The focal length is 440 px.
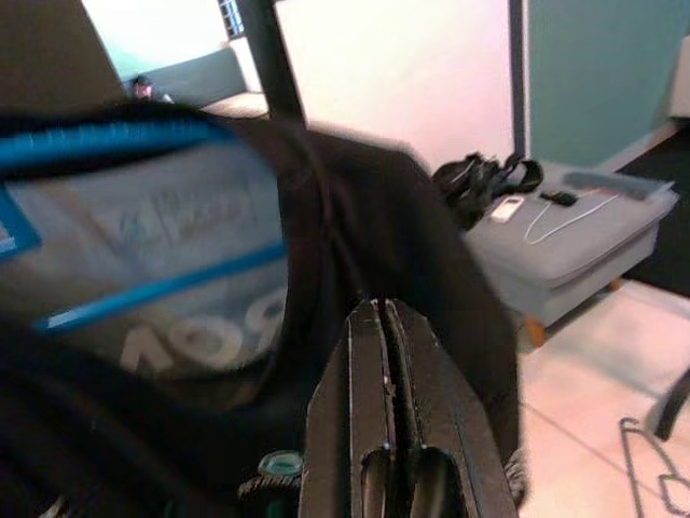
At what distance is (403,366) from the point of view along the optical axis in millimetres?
80

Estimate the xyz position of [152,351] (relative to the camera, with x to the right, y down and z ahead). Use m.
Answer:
(-0.078, 0.040, 0.176)

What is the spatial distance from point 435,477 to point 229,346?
13.0 centimetres

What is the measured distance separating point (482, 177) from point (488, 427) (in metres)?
1.133

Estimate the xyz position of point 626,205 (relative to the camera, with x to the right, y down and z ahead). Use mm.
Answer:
(668, -113, 1028)

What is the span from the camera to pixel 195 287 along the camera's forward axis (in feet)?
0.583

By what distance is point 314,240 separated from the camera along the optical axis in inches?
5.65

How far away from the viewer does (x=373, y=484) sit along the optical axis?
6.3 centimetres

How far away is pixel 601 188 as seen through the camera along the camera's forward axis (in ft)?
3.630

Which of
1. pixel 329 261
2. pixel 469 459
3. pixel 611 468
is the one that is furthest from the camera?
pixel 611 468

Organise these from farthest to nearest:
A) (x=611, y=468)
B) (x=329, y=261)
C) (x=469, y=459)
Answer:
(x=611, y=468), (x=329, y=261), (x=469, y=459)

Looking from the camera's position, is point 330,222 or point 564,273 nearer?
point 330,222

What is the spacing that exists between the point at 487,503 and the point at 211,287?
14.1 cm

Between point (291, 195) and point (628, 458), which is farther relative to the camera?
point (628, 458)

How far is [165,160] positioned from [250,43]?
0.993 m

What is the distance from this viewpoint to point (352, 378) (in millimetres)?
79

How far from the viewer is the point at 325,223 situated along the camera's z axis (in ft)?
0.471

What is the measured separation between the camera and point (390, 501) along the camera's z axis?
0.064 meters

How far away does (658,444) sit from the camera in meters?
0.895

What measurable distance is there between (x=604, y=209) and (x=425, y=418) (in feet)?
3.759

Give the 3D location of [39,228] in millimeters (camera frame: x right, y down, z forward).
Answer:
(-116, -9, 163)

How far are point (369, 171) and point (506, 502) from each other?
4.03 inches

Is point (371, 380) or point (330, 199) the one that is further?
point (330, 199)
